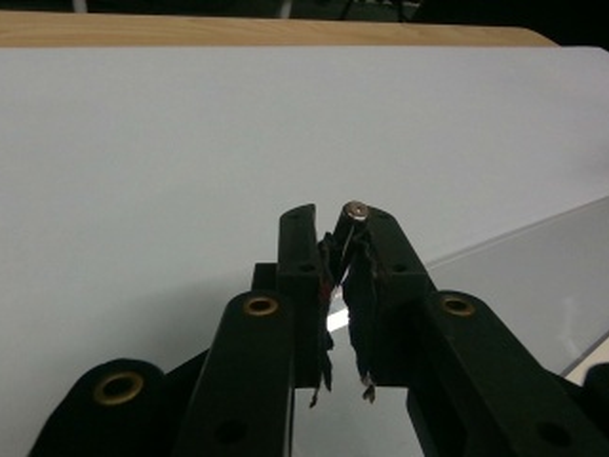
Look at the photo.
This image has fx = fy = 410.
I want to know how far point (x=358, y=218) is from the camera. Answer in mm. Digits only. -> 98
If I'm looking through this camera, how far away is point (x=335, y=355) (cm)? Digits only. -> 13.5
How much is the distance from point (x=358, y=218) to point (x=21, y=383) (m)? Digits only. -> 0.103
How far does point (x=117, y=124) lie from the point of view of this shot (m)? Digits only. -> 0.196
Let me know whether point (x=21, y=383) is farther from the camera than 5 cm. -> Yes.
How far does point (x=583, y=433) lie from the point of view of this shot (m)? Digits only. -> 0.047
